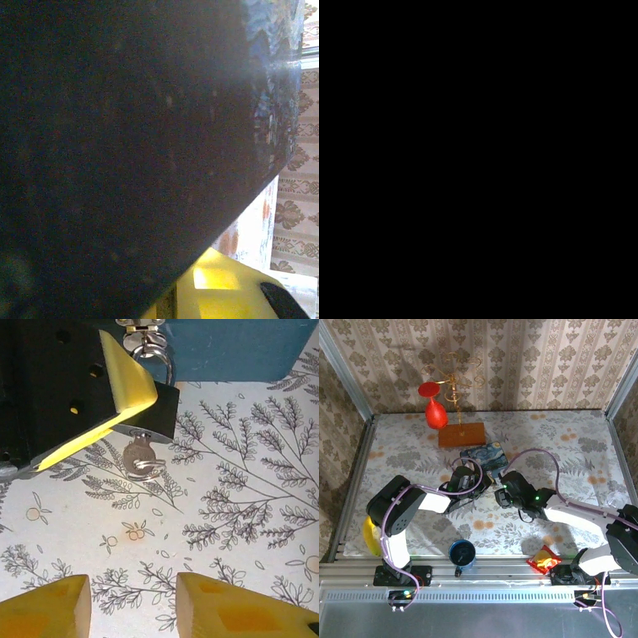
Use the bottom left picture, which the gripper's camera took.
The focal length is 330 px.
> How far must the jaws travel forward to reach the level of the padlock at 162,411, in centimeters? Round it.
8 cm
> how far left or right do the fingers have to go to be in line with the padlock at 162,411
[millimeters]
15 mm right
